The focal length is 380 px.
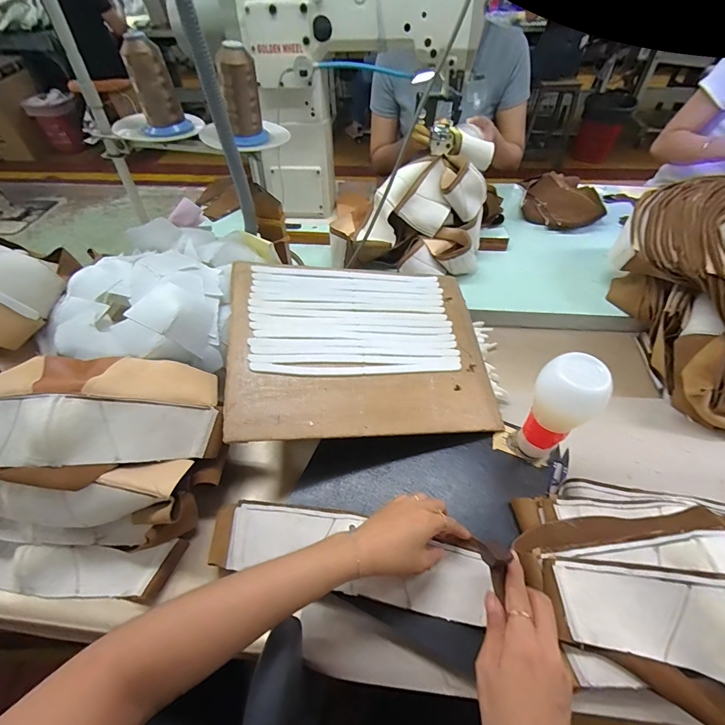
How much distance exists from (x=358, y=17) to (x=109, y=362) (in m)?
0.702

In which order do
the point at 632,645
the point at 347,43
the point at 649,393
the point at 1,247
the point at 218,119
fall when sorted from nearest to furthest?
1. the point at 632,645
2. the point at 218,119
3. the point at 1,247
4. the point at 649,393
5. the point at 347,43

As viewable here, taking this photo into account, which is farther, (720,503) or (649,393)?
(649,393)

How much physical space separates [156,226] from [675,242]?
82.1 centimetres

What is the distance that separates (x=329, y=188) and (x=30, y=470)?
29.59 inches

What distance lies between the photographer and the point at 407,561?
37.7 cm

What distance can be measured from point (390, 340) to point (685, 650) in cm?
46.1

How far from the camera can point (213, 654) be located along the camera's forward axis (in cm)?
30.5

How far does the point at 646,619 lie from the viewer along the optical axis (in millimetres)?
384

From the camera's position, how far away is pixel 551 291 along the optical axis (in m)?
0.743

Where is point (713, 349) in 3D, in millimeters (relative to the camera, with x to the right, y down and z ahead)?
(506, -19, 540)

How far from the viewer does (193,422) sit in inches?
18.38

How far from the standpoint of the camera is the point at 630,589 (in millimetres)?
398

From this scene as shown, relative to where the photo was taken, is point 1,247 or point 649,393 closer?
point 1,247

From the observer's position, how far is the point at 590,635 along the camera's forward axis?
1.236ft

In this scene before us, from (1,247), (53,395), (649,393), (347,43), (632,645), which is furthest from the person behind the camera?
(347,43)

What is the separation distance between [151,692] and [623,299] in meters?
0.820

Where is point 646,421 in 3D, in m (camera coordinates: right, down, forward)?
(0.435, 0.091, 0.575)

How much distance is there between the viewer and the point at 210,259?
0.591 metres

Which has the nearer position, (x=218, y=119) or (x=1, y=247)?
(x=218, y=119)

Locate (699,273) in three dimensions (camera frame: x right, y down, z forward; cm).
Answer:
(49.4, -13.0, 55.1)

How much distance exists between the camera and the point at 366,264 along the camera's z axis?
0.777 m

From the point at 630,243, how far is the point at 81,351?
85.9cm
